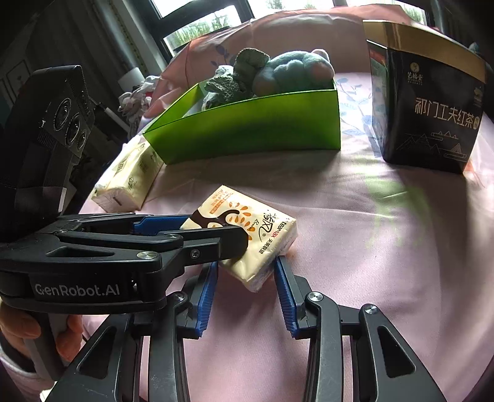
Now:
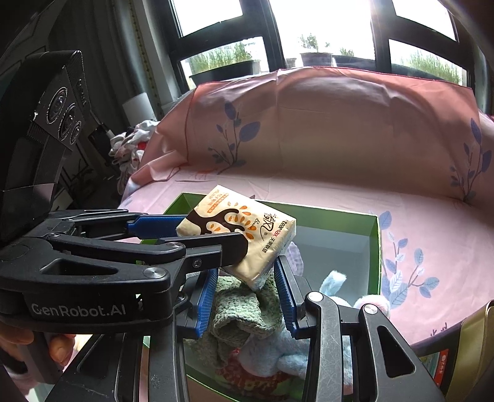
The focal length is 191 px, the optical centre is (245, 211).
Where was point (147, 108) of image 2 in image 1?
[141, 79]
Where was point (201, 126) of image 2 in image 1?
[198, 65]
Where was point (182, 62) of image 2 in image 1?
[165, 39]
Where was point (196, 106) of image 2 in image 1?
[192, 53]
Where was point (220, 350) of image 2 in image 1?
[241, 85]
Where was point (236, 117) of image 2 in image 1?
[225, 52]
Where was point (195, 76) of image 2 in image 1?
[179, 48]
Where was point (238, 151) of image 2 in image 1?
hidden
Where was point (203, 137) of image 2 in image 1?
[201, 73]
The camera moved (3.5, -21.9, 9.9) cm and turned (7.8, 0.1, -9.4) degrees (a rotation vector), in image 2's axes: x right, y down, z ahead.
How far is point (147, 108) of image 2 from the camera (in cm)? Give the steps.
In image 1: (141, 79)
Lens distortion: too large to triangulate
Depth ≈ 87.1 cm
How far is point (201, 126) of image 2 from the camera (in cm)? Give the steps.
In image 1: (198, 65)
Lens distortion: too large to triangulate
Depth ≈ 46.8 cm
